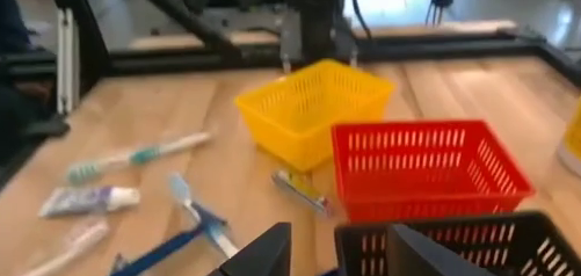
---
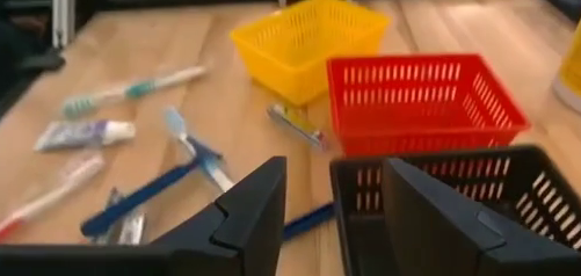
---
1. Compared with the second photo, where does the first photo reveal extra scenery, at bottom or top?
Top.
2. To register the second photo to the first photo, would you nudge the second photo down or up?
Down.
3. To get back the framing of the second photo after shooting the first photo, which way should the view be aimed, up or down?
Down.
